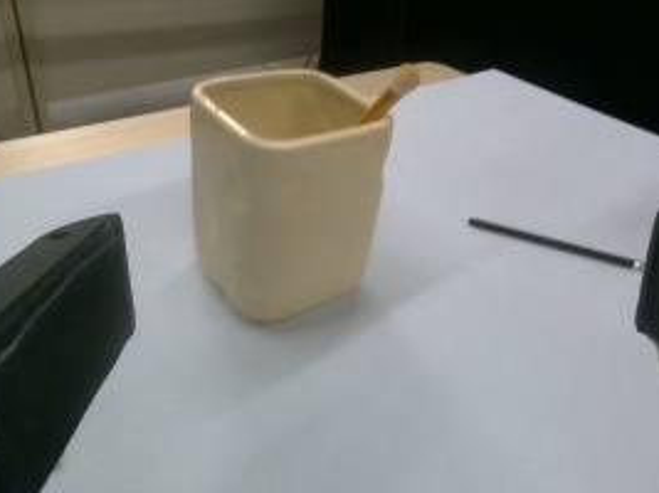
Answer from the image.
the cup at (290,161) grasp width - 9.7 centimeters.
range to the cup at (290,161) - 22.7 centimeters.
the makeup brush at (406,80) ↔ the cup at (290,161) distance - 6.9 centimeters.
